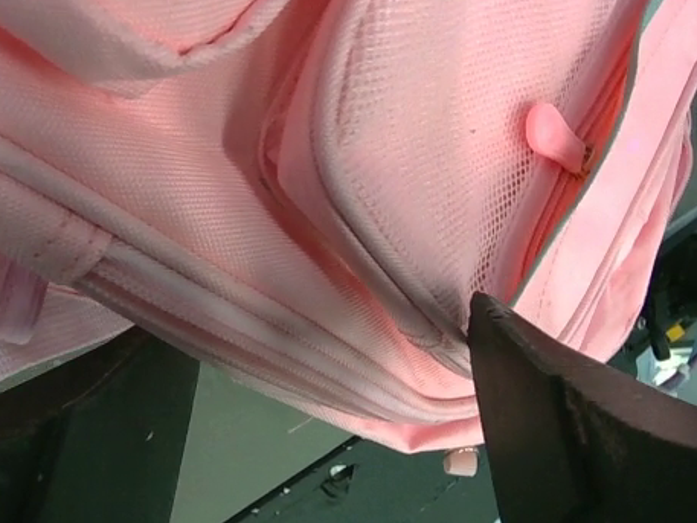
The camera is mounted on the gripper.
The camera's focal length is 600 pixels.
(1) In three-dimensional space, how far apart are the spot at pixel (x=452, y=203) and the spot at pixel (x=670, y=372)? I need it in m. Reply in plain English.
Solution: A straight line from the spot at pixel (x=452, y=203) to the spot at pixel (x=670, y=372) would be 0.469 meters long.
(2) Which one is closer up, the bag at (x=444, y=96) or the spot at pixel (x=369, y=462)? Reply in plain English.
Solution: Between the bag at (x=444, y=96) and the spot at pixel (x=369, y=462), the one that comes first in depth is the bag at (x=444, y=96).
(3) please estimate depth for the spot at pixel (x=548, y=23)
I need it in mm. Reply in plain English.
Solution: The distance from the camera to the spot at pixel (x=548, y=23) is 149 millimeters.
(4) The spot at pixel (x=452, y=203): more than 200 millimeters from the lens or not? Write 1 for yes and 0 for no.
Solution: 0
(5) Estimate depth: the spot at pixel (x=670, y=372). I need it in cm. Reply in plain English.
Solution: The spot at pixel (x=670, y=372) sits 51.7 centimeters from the camera.
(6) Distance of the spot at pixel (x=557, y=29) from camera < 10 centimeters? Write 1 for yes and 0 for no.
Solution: 0
